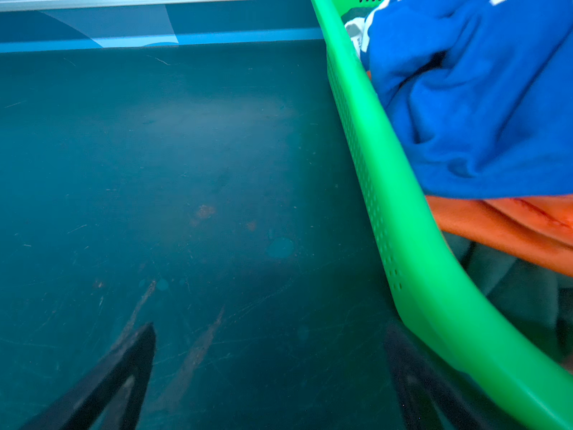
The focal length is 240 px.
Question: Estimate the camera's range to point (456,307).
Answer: 7.1 cm

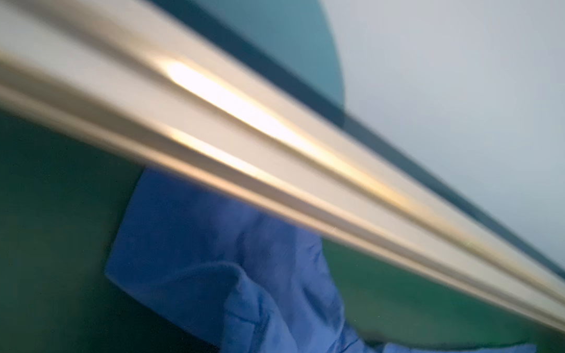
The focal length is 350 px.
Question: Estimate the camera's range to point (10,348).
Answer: 13.0 cm

